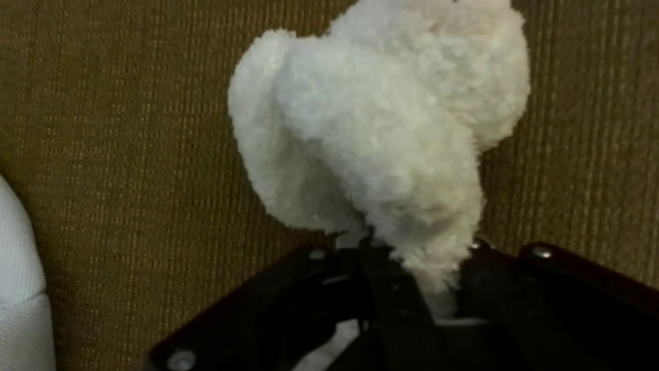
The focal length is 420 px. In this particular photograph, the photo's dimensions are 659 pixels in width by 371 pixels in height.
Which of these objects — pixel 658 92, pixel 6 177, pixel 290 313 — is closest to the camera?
pixel 290 313

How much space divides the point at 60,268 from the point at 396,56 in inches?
8.94

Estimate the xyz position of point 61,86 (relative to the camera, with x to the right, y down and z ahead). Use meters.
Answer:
(-0.162, -0.060, 0.251)

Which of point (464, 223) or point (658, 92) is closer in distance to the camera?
point (464, 223)

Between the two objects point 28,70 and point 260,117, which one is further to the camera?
point 28,70

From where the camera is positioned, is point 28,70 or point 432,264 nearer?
point 432,264

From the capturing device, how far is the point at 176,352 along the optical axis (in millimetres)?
84

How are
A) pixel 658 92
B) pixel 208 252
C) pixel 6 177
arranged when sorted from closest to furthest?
pixel 658 92 < pixel 208 252 < pixel 6 177

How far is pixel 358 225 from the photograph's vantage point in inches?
5.77

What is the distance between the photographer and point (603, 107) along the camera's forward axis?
0.584 ft

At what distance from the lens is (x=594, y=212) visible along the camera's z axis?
0.177 m

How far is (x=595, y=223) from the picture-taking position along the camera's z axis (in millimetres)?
176

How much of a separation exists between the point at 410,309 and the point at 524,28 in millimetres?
154

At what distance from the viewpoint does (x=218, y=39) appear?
224mm

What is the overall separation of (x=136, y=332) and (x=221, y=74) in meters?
0.145

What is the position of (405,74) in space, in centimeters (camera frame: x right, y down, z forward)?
(2.1, -3.1, 11.9)

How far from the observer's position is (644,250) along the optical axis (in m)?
0.171

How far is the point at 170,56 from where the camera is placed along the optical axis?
0.757 ft

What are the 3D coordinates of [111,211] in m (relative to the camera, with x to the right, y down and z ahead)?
(-0.121, 0.015, 0.233)

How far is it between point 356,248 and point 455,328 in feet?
0.158

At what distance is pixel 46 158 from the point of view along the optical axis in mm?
250

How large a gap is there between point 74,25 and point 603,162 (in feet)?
0.955

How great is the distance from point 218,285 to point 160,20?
15.0 centimetres
